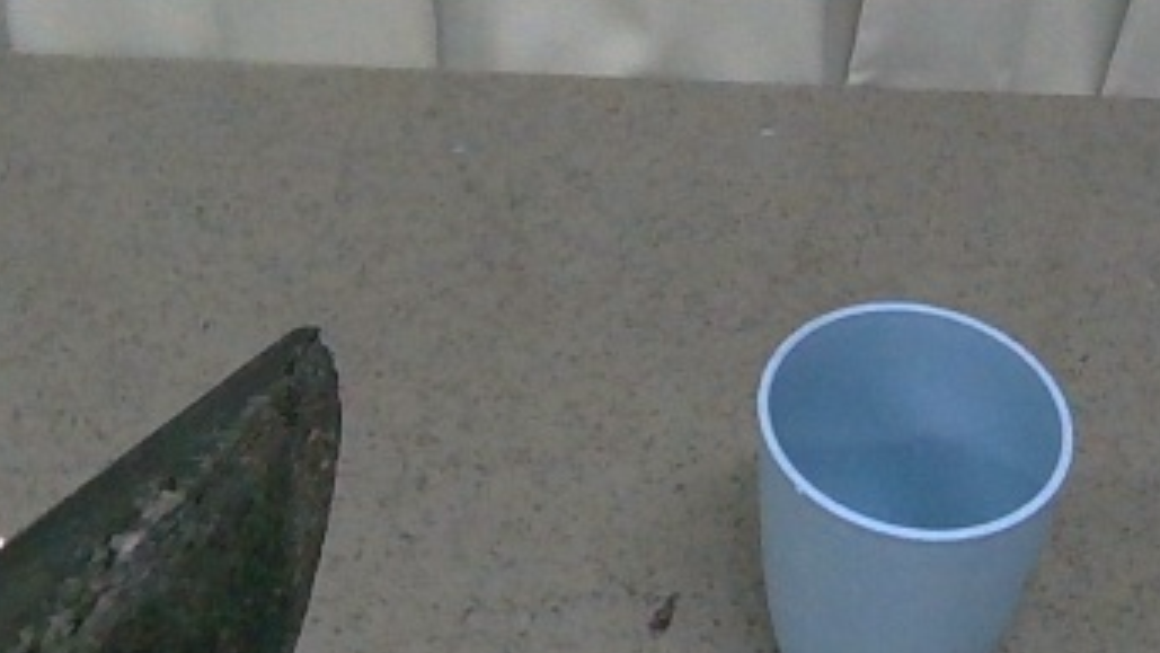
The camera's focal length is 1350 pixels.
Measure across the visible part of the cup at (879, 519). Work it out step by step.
Actual span ≈ 7.1 cm
Edges: (762, 519), (1050, 519)
Span in the image = 1050 - 762 = 288 px
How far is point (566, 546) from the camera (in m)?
0.42
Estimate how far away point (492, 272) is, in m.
0.54
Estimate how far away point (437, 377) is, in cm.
48.6
